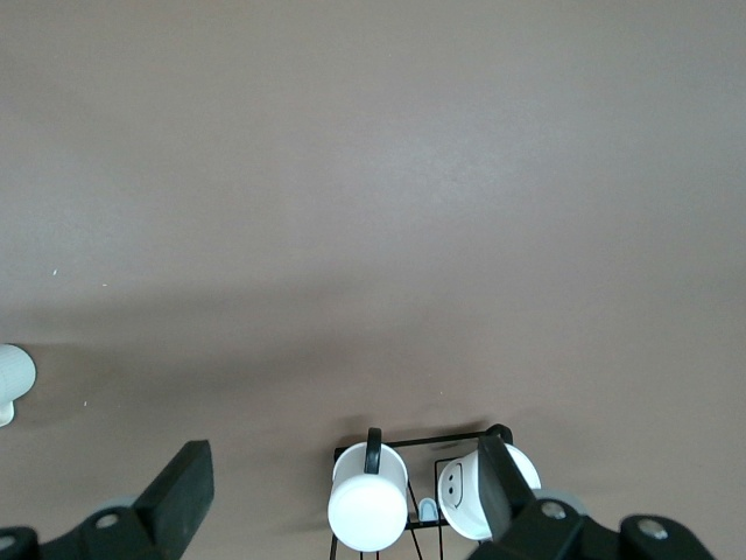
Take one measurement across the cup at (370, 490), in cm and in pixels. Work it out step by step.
True span ≈ 8.4 cm
Edge pixels: (331, 490), (406, 490)
Span in pixels = 406 - 331 = 75 px
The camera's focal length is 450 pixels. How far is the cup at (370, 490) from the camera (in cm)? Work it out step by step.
Depth = focal length * true span / span in pixels = 450 * 8.4 / 75 = 50.4 cm
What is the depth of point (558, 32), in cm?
55.7
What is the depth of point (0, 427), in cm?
63.0
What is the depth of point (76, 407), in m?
0.627
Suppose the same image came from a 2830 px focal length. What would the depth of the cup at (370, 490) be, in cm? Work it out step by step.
Depth = focal length * true span / span in pixels = 2830 * 8.4 / 75 = 317.0 cm
